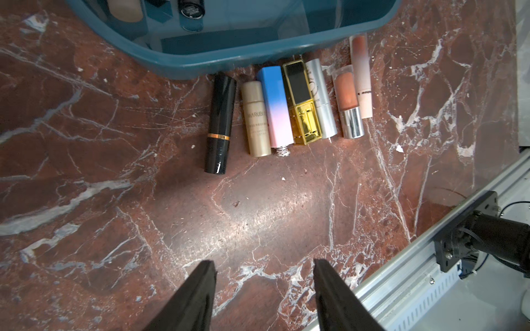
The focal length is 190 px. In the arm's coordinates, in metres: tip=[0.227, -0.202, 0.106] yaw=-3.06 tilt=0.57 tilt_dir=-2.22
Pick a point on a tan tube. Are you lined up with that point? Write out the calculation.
Tan tube: pixel (254, 112)
Spot straight below the gripper: (226, 213)
Error right in the picture ≈ 0.025 m
Error up in the picture ≈ 0.091 m
Picture right, in the arm's axes = (cos(yaw), sin(yaw)) = (cos(-3.06), sin(-3.06)) = (-0.997, -0.082)
Picture up, in the arm's axes = (-sin(yaw), cos(yaw)) = (0.082, -0.997)
Move = error right × picture right + error up × picture up = 0.025 × (-0.997, -0.082) + 0.091 × (0.082, -0.997) = (-0.017, -0.093) m
New position = tip + move = (0.227, -0.202) + (-0.017, -0.093) = (0.210, -0.295) m
Length of the move = √((-0.017)² + (-0.093)²) = 0.095 m
Lined up (within 0.02 m)? 0.095 ≥ 0.02, so no
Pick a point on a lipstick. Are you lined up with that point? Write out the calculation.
Lipstick: pixel (218, 143)
Spot straight below the gripper: (226, 213)
Error right in the picture ≈ -0.009 m
Error up in the picture ≈ 0.064 m
Picture right, in the arm's axes = (cos(yaw), sin(yaw)) = (cos(-3.06), sin(-3.06)) = (-0.997, -0.082)
Picture up, in the arm's axes = (-sin(yaw), cos(yaw)) = (0.082, -0.997)
Move = error right × picture right + error up × picture up = -0.009 × (-0.997, -0.082) + 0.064 × (0.082, -0.997) = (0.014, -0.063) m
New position = tip + move = (0.227, -0.202) + (0.014, -0.063) = (0.241, -0.265) m
Length of the move = √(0.014² + (-0.063)²) = 0.065 m
Lined up (within 0.02 m)? 0.065 ≥ 0.02, so no
